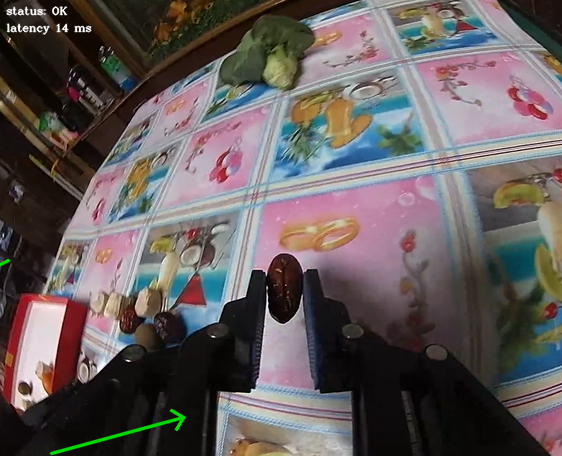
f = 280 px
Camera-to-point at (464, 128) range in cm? 15.7
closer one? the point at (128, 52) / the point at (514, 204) point at (514, 204)
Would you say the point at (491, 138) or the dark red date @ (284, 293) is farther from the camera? point at (491, 138)
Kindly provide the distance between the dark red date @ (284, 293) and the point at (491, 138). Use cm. 17.0
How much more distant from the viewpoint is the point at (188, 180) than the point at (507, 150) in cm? 15.4
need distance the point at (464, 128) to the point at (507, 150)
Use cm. 3.8
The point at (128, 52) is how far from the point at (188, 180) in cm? 133.2
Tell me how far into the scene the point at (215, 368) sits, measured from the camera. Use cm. 6.8
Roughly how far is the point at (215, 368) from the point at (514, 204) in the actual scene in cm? 16.8
